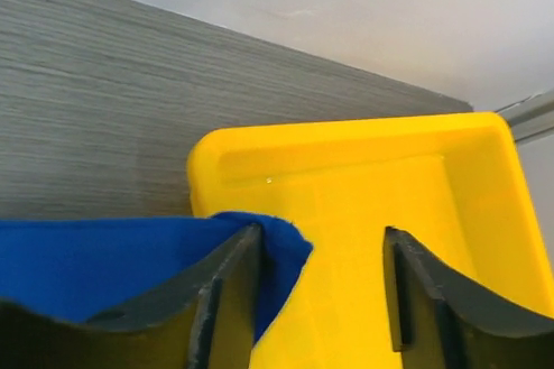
1. L/R offset to the blue cloth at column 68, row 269 from the tips? Answer in cm. Just the number. Positive means right.
-11.4
2. Would a 10 cm advance of the TCP along its approach vector fall short of the yellow bin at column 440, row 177?
Yes
3. Estimate how far the yellow bin sits to the left or right of the gripper tips. Answer in cm. Just the number. Positive means right.
9.2
4. how far in front of the tool tip is the blue cloth, along the approach
Answer in cm. Just the number.
1.3
